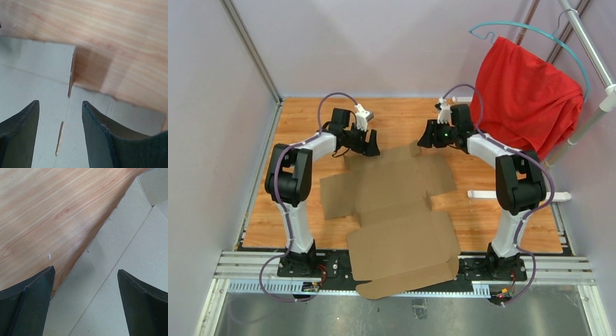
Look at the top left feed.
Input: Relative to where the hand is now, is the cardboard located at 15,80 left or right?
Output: left
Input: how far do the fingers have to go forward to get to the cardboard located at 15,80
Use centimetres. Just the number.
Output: 12
